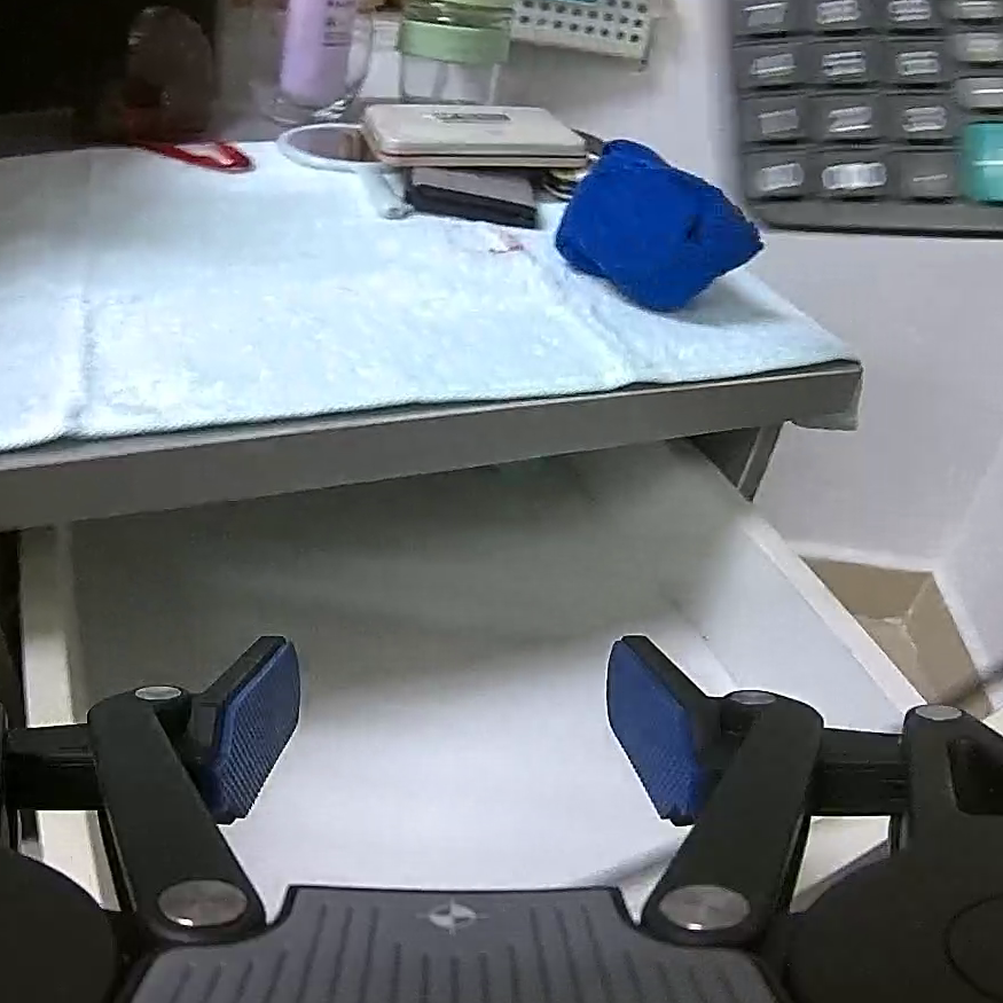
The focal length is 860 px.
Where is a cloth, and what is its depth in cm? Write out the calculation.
Pixel: (644, 222)
Edge pixels: (576, 187), (724, 273)
Size in the image = √((724 - 576)² + (273 - 187)²) = 171 px
Physical size ≈ 7.4 cm
Depth = focal length × physical size / size in the image = 860 × 7.4 / 171 = 37.2 cm
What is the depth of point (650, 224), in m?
0.343
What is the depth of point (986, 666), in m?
0.944
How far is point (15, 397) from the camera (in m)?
0.249
